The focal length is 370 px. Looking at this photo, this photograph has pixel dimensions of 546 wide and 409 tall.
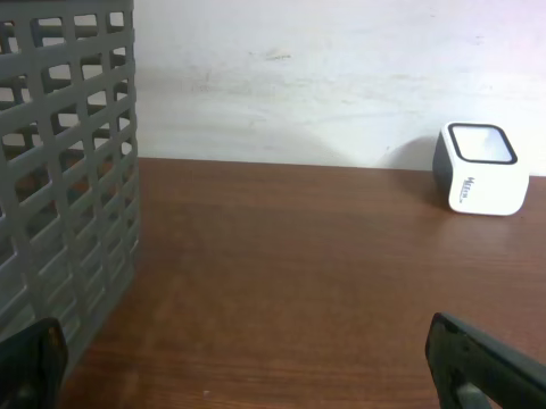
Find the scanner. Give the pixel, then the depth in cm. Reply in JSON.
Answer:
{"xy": [481, 170], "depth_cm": 47.9}

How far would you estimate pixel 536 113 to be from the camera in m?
0.57

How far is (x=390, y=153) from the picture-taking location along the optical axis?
0.62 meters

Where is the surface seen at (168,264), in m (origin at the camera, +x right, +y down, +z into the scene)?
(-0.112, 0.064, 0.389)

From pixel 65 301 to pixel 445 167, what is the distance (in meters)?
0.49

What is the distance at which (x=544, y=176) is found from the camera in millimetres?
615

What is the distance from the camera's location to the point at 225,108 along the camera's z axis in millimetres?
599

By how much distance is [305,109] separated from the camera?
1.941ft

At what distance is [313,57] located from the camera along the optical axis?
0.55 metres

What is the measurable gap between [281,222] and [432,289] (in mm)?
187

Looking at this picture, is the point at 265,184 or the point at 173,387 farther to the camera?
the point at 265,184

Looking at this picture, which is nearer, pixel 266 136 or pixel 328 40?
pixel 328 40

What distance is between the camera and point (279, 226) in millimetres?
462

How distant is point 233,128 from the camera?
0.61m

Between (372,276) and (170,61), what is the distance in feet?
1.44

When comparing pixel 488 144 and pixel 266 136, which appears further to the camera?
pixel 266 136

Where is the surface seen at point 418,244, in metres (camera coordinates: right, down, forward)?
(0.167, 0.047, 0.438)

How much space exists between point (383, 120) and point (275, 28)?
0.712 ft

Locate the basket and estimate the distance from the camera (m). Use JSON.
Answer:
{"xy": [9, 181], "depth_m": 0.163}
